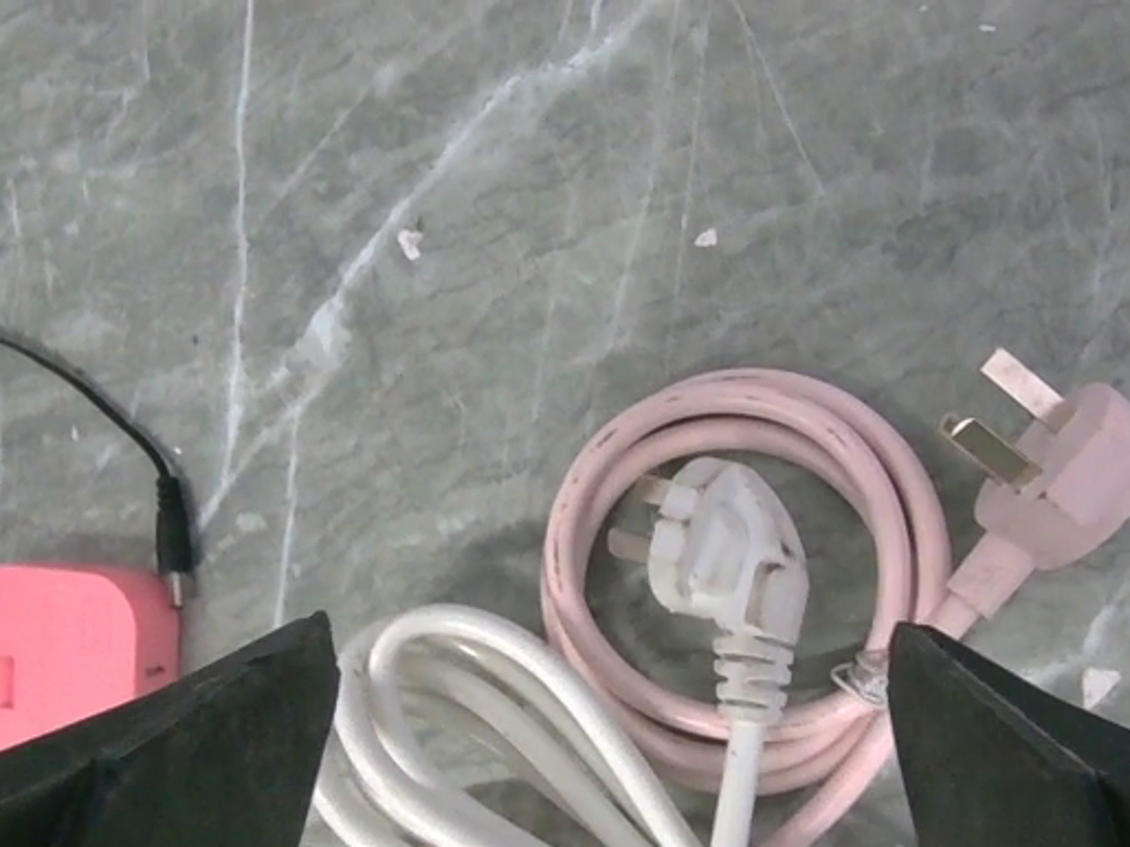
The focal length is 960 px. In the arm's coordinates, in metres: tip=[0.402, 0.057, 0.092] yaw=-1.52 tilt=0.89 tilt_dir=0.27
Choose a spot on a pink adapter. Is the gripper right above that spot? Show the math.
Pink adapter: at (75, 650)
Going straight down, the gripper lands at: (688, 613)
Gap right in the picture ≈ -0.168 m
Gap up in the picture ≈ -0.015 m
Picture right, in the arm's axes = (cos(yaw), sin(yaw)) = (cos(-1.52), sin(-1.52)) = (0.051, -0.999)
Picture up, in the arm's axes = (-sin(yaw), cos(yaw)) = (0.999, 0.051)
Move = gap right * picture right + gap up * picture up = -0.168 * (0.051, -0.999) + (-0.015) * (0.999, 0.051) = (-0.024, 0.167) m
New position = tip + move = (0.402, 0.057) + (-0.024, 0.167) = (0.378, 0.224) m
Length of the move = sqrt((-0.024)^2 + 0.167^2) = 0.169 m
Lined up (within 0.02 m)? 0.169 >= 0.02, so no
